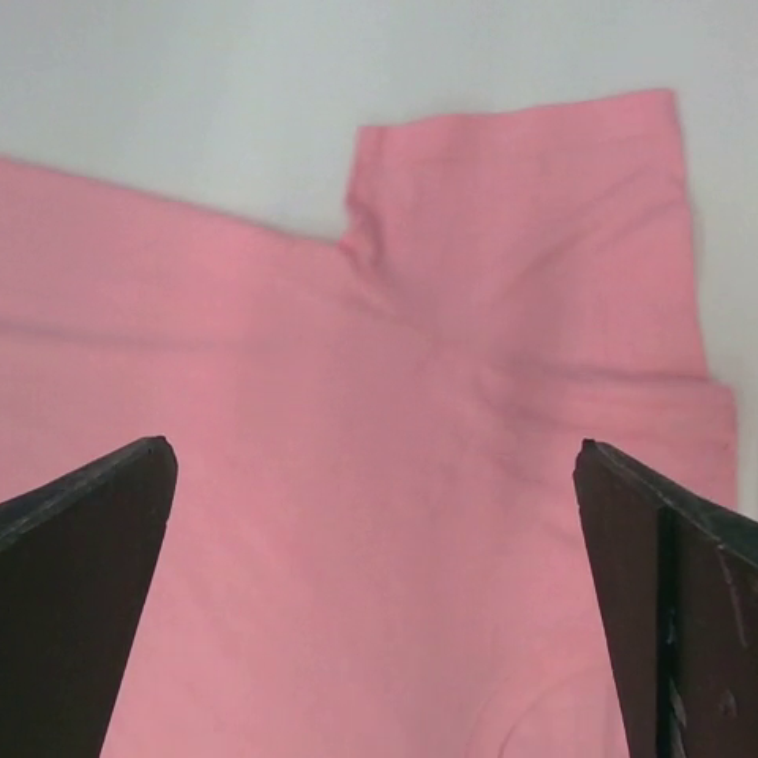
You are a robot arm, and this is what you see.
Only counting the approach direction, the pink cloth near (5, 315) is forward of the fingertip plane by 18.6 cm.
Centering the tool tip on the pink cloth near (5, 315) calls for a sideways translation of 21.4 cm to the left.
